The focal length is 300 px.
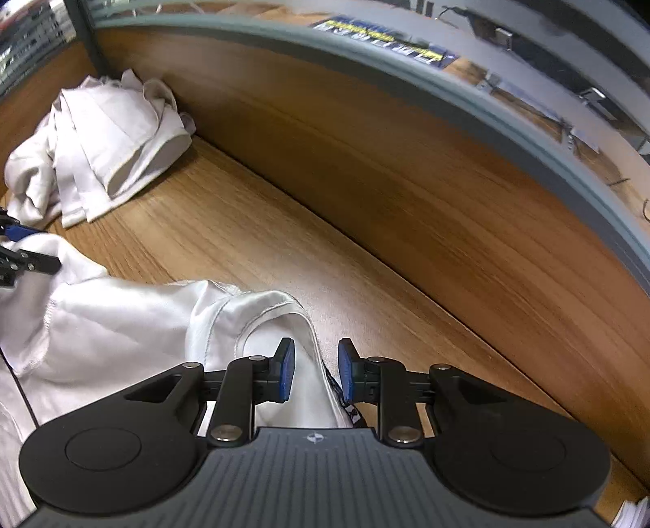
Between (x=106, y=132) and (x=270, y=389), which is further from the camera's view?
(x=106, y=132)

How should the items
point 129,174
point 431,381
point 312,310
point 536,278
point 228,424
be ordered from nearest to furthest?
point 228,424, point 431,381, point 536,278, point 312,310, point 129,174

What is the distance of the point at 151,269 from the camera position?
0.218 m

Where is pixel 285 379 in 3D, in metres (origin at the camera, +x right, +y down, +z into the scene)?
(-0.010, 0.035, 0.097)

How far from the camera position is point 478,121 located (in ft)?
0.324

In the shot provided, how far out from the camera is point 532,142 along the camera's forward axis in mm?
89

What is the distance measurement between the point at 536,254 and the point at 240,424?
150 millimetres

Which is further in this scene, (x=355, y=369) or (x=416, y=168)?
(x=416, y=168)

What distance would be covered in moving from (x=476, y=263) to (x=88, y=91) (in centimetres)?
43.4

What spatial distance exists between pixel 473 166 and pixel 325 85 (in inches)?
3.40

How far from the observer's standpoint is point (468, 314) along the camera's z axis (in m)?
0.197

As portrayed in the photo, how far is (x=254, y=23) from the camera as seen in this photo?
12.8cm

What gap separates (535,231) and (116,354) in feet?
0.866

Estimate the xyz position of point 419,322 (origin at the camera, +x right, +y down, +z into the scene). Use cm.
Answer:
(7.2, 3.4, 20.2)

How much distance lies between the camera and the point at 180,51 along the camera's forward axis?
0.183 meters

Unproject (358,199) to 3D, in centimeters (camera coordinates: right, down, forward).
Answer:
(2.8, -5.0, 19.6)

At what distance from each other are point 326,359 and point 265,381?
0.342ft

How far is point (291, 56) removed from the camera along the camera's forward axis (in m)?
0.133

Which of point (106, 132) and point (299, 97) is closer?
point (299, 97)

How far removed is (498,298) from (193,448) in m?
0.184

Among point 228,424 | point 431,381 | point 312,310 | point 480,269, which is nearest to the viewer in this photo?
point 228,424

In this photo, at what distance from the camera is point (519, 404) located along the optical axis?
0.060m

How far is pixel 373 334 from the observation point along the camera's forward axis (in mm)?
199
